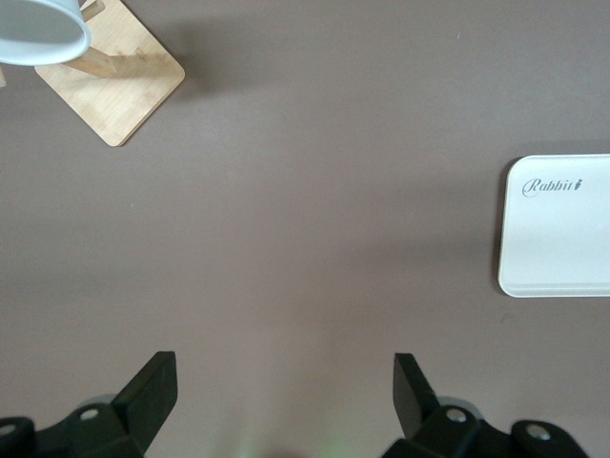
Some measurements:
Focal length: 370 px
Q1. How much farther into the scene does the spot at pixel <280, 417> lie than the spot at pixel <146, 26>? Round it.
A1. Close to 13 centimetres.

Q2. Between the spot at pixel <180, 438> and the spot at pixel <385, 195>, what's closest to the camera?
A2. It's the spot at pixel <385, 195>.

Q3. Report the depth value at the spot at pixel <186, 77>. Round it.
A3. Looks like 54 centimetres.

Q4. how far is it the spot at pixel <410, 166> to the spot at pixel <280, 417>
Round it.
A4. About 48 centimetres, straight-line.

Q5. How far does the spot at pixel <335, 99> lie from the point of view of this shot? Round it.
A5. 54 centimetres from the camera.

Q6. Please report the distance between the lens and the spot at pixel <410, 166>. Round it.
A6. I'd estimate 56 centimetres.

